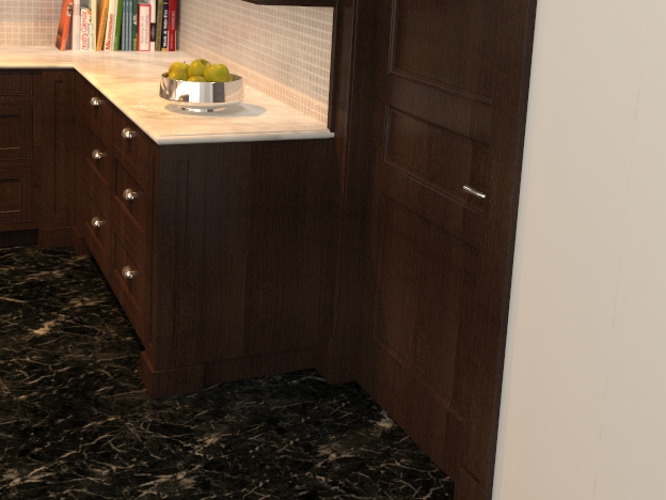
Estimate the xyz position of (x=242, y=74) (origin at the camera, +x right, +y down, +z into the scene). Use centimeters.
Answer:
(-41, -78, 420)

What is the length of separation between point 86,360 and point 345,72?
1.43 m

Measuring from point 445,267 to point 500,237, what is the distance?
1.61 ft

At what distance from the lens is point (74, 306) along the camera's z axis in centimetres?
410

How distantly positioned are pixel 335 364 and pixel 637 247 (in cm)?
171

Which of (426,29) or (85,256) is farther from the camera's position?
(85,256)

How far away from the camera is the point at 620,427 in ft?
6.76

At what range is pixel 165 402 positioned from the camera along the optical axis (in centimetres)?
334

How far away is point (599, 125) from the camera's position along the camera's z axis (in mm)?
2011

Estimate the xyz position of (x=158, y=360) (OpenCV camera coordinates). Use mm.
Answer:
(-584, 364, 3336)

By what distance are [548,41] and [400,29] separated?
93cm

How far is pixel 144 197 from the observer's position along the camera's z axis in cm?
338

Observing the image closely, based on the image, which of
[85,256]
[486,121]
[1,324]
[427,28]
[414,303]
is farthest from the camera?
[85,256]

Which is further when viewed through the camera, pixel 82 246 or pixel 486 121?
pixel 82 246

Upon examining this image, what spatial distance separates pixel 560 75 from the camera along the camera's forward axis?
2.12 metres

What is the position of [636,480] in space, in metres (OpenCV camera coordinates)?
(0.64, 0.48, 2.03)

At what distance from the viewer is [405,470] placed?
117 inches

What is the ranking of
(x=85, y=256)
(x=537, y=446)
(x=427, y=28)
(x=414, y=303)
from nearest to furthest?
(x=537, y=446), (x=427, y=28), (x=414, y=303), (x=85, y=256)

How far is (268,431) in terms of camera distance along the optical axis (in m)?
3.18

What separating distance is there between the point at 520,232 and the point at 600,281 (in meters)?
0.31

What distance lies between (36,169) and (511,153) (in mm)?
2996

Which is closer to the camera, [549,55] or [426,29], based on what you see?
[549,55]

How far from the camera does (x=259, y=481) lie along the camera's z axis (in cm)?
291
